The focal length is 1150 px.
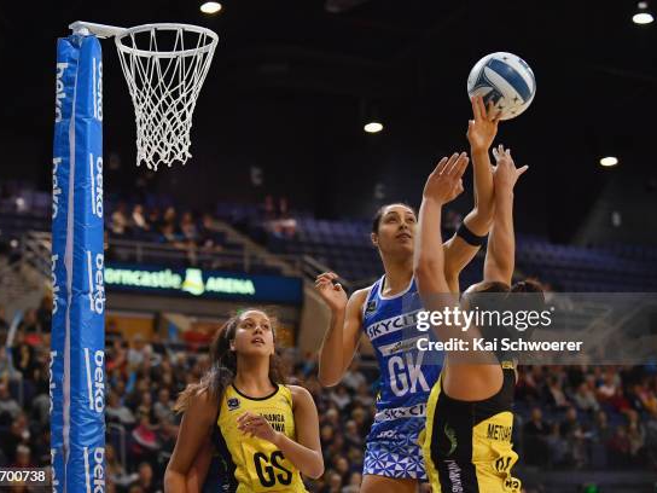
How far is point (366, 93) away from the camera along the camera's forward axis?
2460 cm

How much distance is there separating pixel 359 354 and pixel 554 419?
174 inches

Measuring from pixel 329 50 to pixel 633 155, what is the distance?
947 cm

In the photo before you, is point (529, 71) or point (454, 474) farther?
point (529, 71)

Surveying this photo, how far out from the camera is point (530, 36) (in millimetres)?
19869

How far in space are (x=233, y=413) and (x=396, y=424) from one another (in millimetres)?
801

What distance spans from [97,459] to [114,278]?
14.5m

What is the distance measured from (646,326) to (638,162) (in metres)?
20.9

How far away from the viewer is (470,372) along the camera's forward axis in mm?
4141

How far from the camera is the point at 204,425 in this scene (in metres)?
5.37

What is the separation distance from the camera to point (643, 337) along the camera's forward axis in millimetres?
10381

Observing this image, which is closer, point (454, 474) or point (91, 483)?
point (454, 474)

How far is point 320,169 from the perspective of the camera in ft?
95.7

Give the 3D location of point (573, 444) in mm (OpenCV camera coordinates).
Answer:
(3243, 2619, 15230)

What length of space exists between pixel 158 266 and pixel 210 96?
714 cm

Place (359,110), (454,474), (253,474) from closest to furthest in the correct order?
(454,474) → (253,474) → (359,110)

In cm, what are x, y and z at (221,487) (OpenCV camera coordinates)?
(-50, 113, 541)

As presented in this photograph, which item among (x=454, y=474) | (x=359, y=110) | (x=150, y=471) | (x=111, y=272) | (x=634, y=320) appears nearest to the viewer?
(x=454, y=474)

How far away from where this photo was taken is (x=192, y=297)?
20735 mm

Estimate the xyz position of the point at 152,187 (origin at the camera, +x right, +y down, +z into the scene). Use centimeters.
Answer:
(-416, -139, 2723)

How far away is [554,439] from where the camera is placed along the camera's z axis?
49.4 feet

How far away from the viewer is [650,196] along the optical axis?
2984cm

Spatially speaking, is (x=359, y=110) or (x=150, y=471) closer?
(x=150, y=471)
